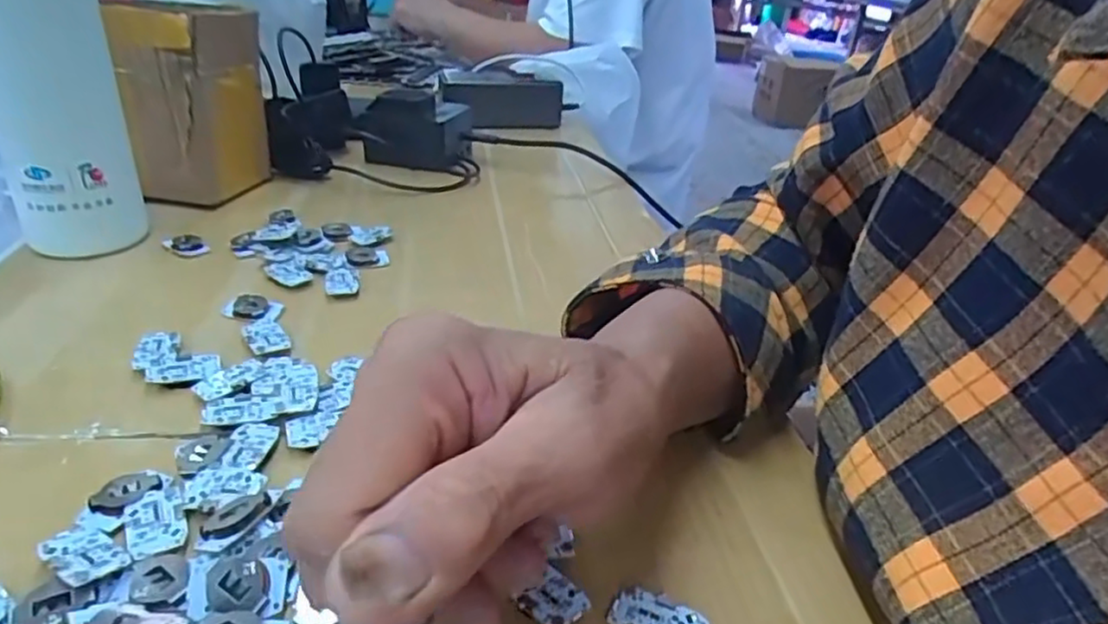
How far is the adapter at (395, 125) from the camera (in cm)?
57.8
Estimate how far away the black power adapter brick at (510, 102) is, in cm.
72.4
